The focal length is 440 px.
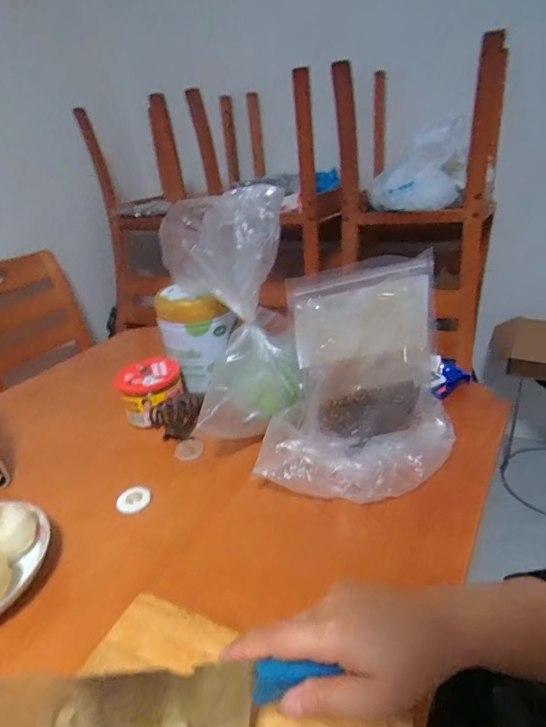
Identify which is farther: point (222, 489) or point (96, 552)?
point (222, 489)

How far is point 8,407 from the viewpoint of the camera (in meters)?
0.794

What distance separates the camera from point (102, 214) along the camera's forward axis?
1595mm

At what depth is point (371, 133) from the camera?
1246 millimetres

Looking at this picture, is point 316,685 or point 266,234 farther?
point 266,234

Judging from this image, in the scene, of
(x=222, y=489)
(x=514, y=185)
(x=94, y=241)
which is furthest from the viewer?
(x=94, y=241)

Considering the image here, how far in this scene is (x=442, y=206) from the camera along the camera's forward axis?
3.511 ft

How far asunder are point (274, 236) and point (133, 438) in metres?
0.371

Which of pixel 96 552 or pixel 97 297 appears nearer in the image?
pixel 96 552

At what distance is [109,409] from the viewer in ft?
2.513

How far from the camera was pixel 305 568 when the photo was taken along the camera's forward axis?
1.525 ft

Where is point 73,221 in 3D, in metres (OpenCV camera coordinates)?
(-0.717, -0.510, 1.594)

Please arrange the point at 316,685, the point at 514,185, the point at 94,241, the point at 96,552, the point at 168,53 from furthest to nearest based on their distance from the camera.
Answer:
the point at 94,241 → the point at 168,53 → the point at 514,185 → the point at 96,552 → the point at 316,685

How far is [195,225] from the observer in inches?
22.30

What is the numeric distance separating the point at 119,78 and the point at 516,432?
1.858 meters

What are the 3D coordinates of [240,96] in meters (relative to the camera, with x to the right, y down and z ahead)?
(-0.109, -0.886, 1.467)

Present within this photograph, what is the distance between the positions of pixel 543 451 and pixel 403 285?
1302 mm

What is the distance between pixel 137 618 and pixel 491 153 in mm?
1239

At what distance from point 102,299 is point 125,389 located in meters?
1.188

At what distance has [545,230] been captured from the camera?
4.291 feet

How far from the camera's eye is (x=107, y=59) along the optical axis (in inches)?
58.91

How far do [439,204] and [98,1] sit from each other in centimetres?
121.3

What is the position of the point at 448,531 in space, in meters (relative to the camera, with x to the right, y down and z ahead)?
(0.193, 0.185, 0.487)
